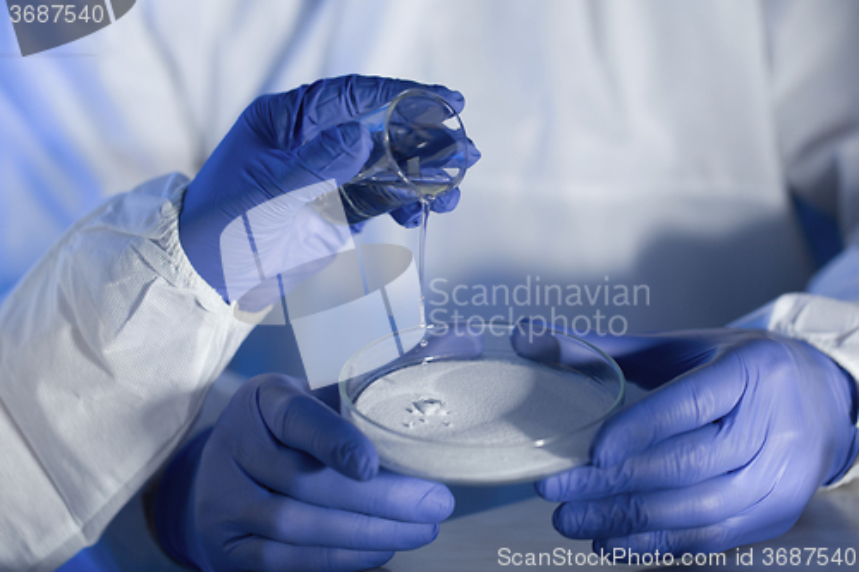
the glass beaker at (408,155) vs the spot at pixel (514,69) nearer camera: The glass beaker at (408,155).
the spot at pixel (237,310)-the blue latex glove at (289,492) closer to camera: The blue latex glove at (289,492).
the petri dish at (481,401) depth (from camera): 370 mm.
farther of the spot at pixel (256,131) and the spot at pixel (521,287): The spot at pixel (521,287).
true distance the petri dish at (481,401) to the blue latex glove at (289,492): 94 mm.
